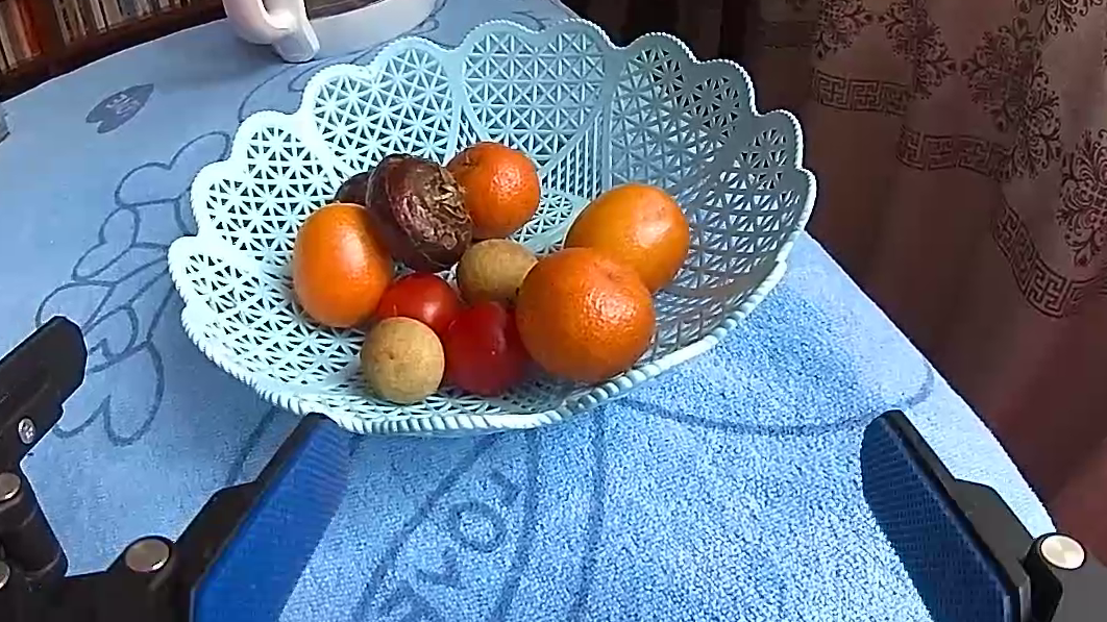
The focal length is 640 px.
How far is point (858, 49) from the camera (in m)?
0.818
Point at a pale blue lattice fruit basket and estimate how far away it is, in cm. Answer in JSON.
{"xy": [603, 114], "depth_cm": 28.3}
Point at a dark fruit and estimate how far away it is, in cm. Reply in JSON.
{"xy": [417, 203], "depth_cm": 19.7}
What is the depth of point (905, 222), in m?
0.789
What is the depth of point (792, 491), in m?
0.161
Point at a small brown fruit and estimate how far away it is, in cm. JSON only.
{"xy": [399, 349], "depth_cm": 17.0}
